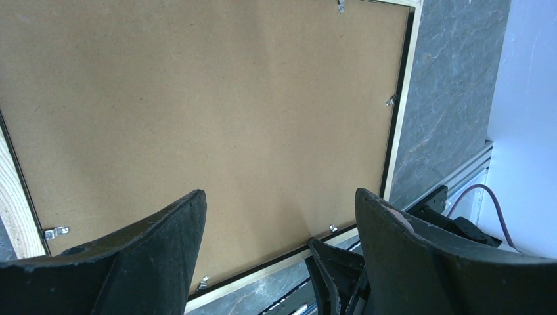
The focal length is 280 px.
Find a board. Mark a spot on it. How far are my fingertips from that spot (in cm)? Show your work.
Where the fingertips would meet: at (279, 194), depth ≈ 14.9 cm
Board: at (198, 98), depth ≈ 25.6 cm
Forward = object depth - fingertip depth = 25.6 - 14.9 = 10.7 cm
Right of the fingertips ≈ -7.5 cm
Down from the fingertips ≈ -7.3 cm
Distance = √(forward² + right² + down²) = √(10.7² + (-7.5)² + (-7.3)²) = 15.0 cm
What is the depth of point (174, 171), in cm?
26.6
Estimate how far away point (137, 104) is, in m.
0.23
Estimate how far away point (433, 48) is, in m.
0.43
